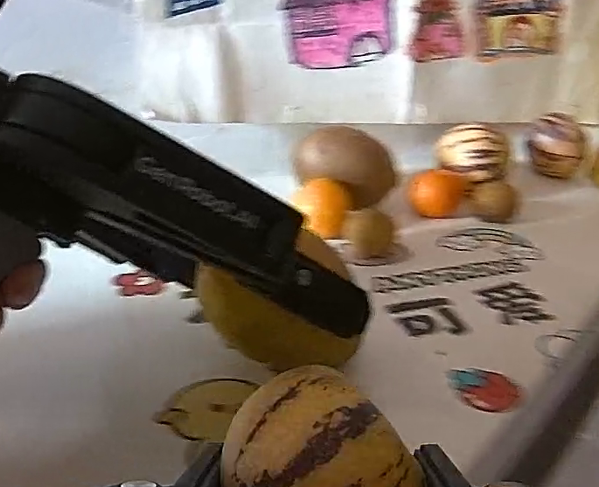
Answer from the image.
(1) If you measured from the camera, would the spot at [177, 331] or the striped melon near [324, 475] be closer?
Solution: The nearer one is the striped melon near [324, 475].
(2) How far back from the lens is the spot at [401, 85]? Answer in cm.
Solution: Roughly 45.5 cm.
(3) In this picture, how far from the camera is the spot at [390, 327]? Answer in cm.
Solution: Its depth is about 29.2 cm.
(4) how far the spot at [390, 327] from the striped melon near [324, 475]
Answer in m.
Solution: Straight line: 0.190 m.
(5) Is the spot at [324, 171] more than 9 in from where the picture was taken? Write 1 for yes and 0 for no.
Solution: 1
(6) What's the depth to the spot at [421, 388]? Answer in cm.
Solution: Its depth is about 25.2 cm.
